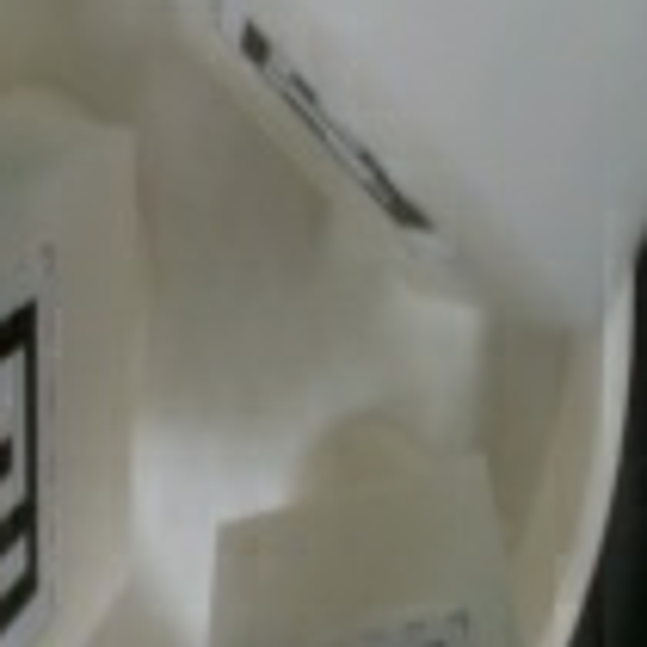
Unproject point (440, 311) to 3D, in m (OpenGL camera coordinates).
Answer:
(0.019, 0.001, -0.154)

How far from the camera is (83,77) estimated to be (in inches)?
5.16

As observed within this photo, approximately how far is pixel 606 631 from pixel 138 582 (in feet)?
0.265

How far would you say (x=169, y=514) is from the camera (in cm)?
15.9

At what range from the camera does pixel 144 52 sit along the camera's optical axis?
0.149 m

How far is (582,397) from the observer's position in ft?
0.471

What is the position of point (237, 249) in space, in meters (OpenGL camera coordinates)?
(-0.014, 0.007, -0.156)

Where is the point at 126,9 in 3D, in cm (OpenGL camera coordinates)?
(-2.7, 2.4, -13.4)

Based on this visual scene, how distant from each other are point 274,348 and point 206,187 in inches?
0.71

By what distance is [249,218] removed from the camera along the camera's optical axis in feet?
0.509

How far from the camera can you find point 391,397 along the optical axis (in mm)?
158

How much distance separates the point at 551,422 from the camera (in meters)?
0.151

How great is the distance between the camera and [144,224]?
157 mm

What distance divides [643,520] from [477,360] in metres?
0.033

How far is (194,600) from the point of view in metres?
0.140
